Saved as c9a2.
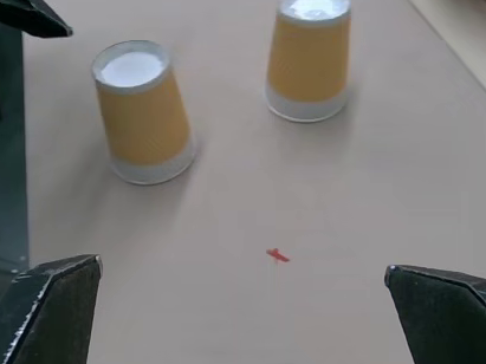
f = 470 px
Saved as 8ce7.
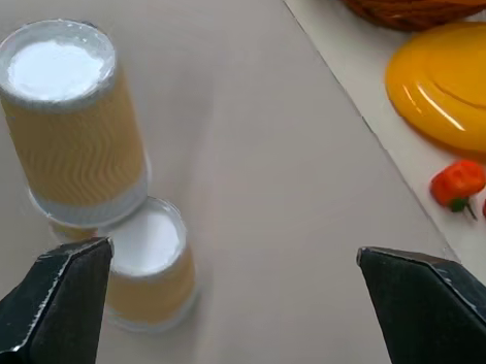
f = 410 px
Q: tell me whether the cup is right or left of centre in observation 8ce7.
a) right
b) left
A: b)
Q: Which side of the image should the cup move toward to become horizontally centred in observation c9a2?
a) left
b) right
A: b)
